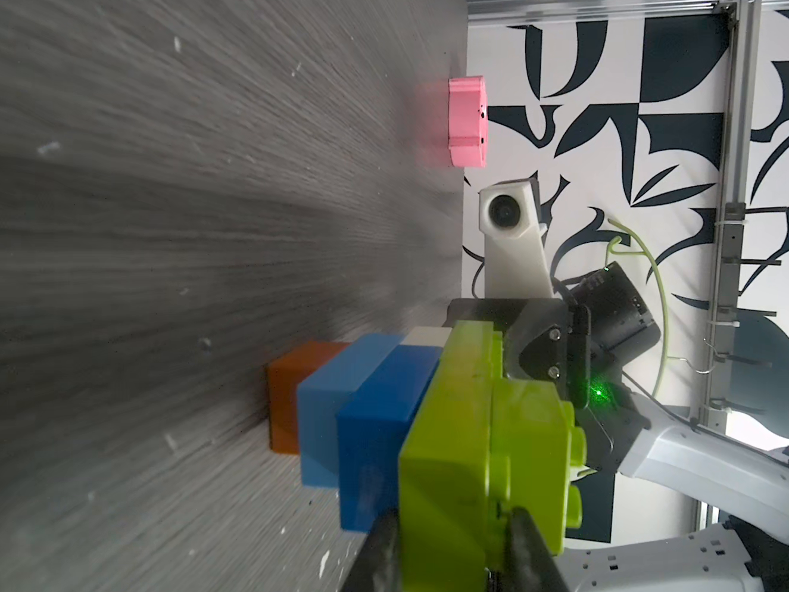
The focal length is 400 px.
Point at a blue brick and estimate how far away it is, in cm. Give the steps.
Location: (334, 383)
Edge pixels: (301, 476), (359, 338)
Span in the image = √((359 - 301)² + (476 - 338)²) = 150 px
Actual span ≈ 5.2 cm
Depth = focal length · actual span / span in the image = 400 · 5.2 / 150 = 13.9 cm
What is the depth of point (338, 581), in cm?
21.1
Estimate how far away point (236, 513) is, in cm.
12.6
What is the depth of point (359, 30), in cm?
20.8
